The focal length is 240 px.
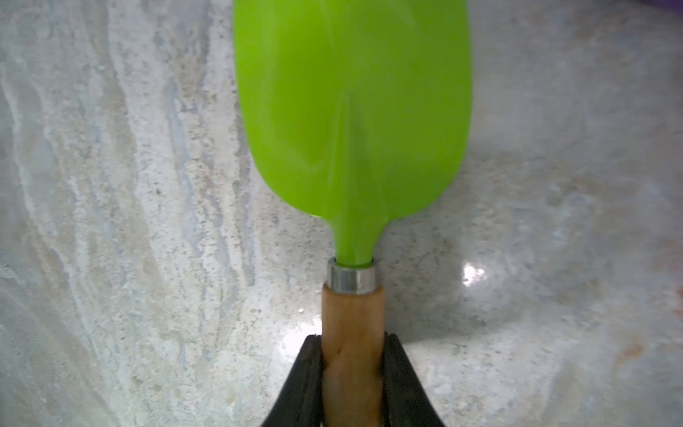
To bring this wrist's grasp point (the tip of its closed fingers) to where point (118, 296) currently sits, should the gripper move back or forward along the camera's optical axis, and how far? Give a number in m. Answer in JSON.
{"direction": "forward", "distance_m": 0.025}

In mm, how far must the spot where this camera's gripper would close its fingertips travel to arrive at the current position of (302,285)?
29

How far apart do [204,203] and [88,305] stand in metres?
0.10

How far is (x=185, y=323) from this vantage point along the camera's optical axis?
0.384 ft

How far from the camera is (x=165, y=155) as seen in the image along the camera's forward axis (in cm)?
9.7

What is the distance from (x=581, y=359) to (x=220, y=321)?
0.15 metres

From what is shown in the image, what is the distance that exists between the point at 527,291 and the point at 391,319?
0.161 feet

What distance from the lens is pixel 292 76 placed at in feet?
0.25

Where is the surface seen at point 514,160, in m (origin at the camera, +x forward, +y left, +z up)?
(0.075, -0.053, 0.015)

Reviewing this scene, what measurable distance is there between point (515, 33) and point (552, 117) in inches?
0.99

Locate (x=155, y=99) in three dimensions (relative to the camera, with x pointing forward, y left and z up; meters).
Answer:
(0.092, 0.073, 0.040)

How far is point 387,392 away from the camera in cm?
6.1

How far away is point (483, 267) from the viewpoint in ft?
0.28

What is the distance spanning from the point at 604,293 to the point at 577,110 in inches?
2.26

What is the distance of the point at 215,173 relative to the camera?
0.10 metres

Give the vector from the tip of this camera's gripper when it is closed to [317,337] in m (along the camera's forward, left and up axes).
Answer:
(-0.012, 0.011, 0.010)

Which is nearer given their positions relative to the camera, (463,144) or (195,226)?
(463,144)

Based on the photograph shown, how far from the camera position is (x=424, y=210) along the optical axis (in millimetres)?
84

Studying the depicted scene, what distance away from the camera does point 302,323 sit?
0.344 ft

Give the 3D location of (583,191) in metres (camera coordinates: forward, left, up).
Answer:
(0.074, -0.073, 0.006)

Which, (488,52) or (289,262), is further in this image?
(289,262)

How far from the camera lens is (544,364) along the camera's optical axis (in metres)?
0.09

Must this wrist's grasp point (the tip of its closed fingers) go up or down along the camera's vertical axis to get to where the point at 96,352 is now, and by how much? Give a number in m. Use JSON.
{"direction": "down", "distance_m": 0.023}

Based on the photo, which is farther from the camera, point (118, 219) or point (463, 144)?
point (118, 219)

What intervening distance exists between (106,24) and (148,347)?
0.14 m
